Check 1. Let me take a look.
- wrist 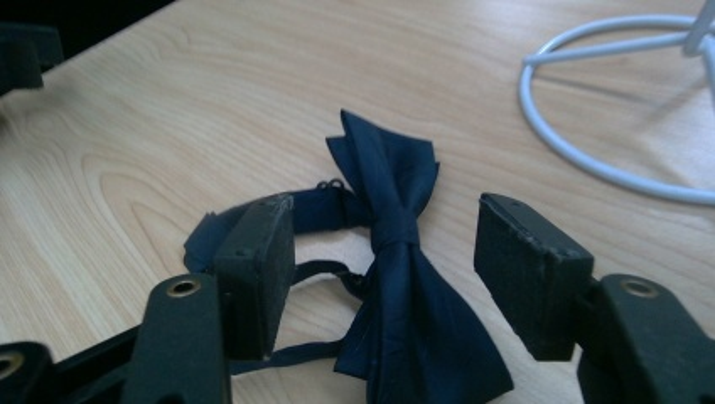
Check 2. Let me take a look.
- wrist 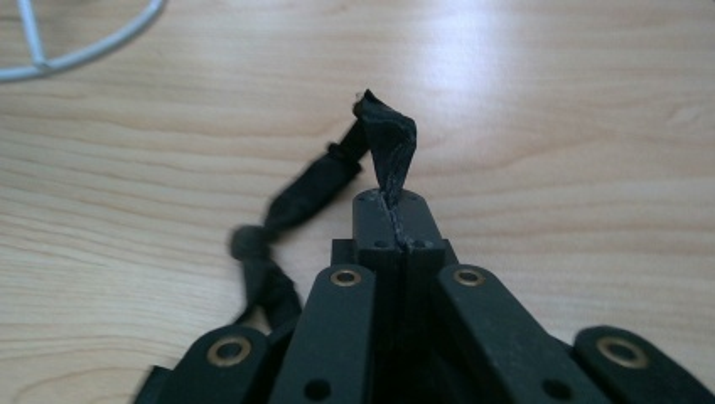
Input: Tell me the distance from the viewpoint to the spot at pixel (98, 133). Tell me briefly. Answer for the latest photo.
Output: I'd say 17 cm.
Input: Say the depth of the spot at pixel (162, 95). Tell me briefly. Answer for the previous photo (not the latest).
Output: 25 cm from the camera.
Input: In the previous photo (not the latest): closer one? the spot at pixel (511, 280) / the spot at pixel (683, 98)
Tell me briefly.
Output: The spot at pixel (511, 280), I think.
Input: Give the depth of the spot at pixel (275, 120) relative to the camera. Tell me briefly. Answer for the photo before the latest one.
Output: 21 cm.
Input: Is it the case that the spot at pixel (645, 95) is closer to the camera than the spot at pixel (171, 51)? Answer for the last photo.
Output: yes
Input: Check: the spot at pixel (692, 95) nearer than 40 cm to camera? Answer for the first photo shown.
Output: yes
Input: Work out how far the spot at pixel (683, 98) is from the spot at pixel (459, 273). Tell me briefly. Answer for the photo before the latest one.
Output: Close to 14 cm.
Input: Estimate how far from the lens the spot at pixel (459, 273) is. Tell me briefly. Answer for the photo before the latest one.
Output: 14 cm.
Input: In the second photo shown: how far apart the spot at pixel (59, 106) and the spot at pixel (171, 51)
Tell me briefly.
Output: approx 6 cm
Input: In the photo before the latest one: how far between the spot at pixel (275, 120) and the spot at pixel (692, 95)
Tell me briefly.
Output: That's roughly 21 cm.
